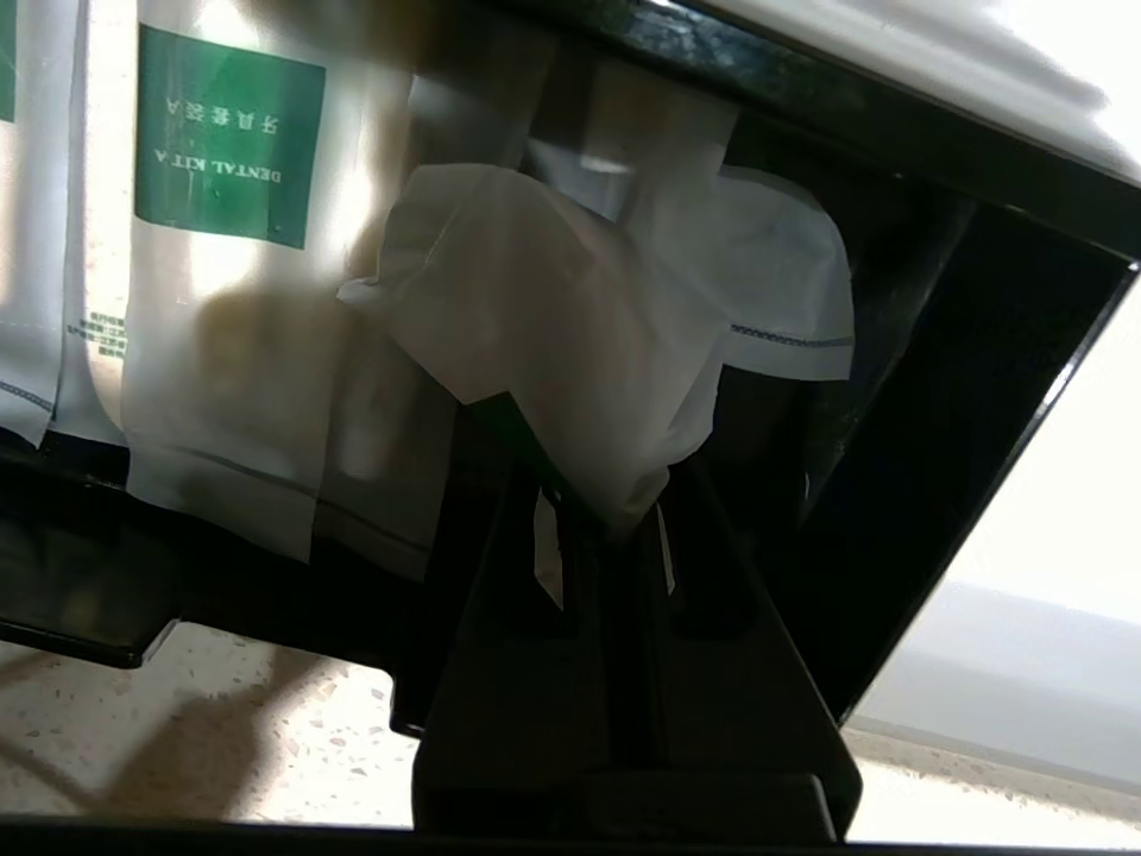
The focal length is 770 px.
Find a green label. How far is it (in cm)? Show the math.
Location: (229, 102)
Edge pixels: (210, 231), (233, 49)
Size in the image = sqrt((233 - 210)^2 + (231 - 49)^2) = 183 px
Real size: about 2.7 cm
Depth = focal length * real size / size in the image = 770 * 2.7 / 183 = 11.4 cm
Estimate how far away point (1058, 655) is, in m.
0.207
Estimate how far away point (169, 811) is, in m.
0.218
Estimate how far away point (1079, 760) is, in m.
0.223
